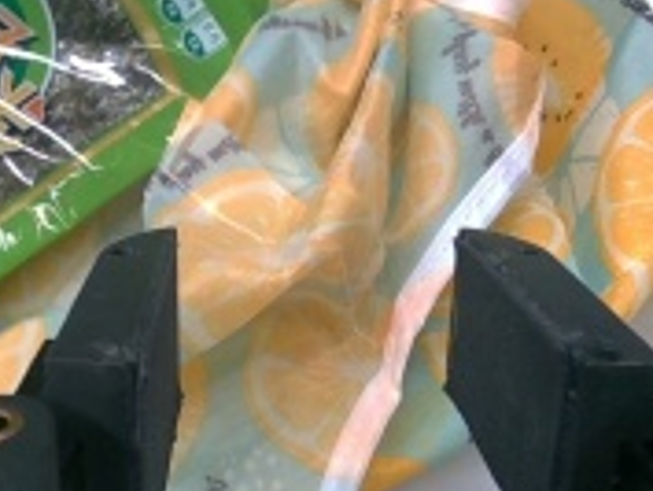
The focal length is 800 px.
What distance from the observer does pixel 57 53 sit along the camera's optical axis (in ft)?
0.637

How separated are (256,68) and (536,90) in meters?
0.066

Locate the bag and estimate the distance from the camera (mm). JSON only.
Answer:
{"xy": [426, 94], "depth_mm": 190}

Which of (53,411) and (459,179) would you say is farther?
(459,179)

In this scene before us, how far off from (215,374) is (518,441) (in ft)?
0.291

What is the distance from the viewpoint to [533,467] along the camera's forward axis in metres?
0.079

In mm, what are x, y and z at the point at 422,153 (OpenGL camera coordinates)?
(21, 21, -187)

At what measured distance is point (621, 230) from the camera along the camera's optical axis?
175 millimetres

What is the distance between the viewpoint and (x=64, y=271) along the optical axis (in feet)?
0.653

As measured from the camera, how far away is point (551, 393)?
0.076 metres

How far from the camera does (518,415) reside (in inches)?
3.27

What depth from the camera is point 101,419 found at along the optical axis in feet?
0.229

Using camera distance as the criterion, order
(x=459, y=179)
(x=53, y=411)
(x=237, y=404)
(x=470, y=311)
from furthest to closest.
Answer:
(x=459, y=179) > (x=237, y=404) > (x=470, y=311) > (x=53, y=411)

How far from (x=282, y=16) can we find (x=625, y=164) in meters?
0.089

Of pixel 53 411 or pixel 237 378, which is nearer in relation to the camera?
pixel 53 411

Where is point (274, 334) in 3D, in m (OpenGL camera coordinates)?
(-0.011, -0.018, -0.164)

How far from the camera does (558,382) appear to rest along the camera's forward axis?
0.074 metres
